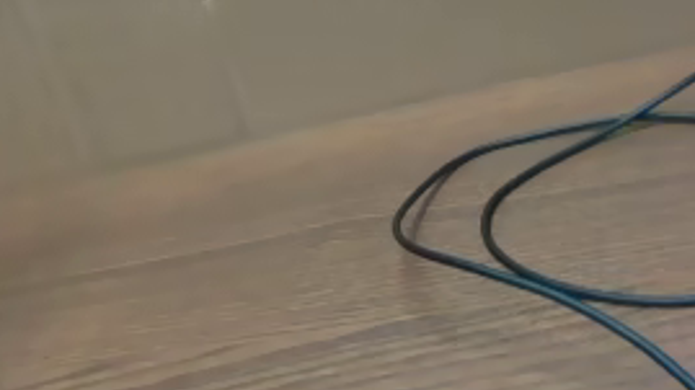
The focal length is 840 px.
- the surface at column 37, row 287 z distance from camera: 0.53 meters
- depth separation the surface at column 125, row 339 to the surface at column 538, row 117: 0.09 meters
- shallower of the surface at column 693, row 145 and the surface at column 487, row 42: the surface at column 693, row 145
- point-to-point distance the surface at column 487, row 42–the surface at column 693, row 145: 0.17 meters
